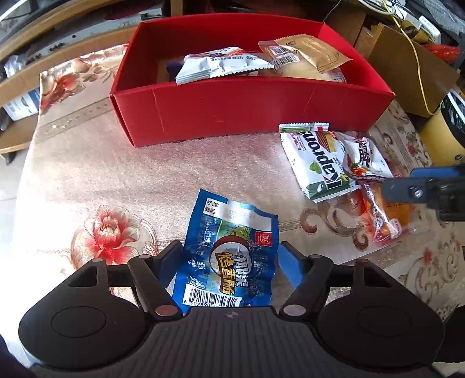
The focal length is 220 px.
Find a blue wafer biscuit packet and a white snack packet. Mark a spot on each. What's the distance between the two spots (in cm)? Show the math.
Blue wafer biscuit packet: pixel (231, 243), depth ≈ 14.1 cm
White snack packet: pixel (228, 60), depth ≈ 13.9 cm
Difference across the image ≈ 13.1 cm
Depth difference = 14.1 − 13.9 = 0.2 cm
Distance = √(difference across the image² + depth difference²) = √(13.1² + 0.2²) = 13.1 cm
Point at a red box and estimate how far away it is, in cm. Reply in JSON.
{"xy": [154, 113], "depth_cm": 16.1}
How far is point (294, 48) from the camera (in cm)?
19.1
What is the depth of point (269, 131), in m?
0.212
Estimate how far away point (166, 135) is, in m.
0.189
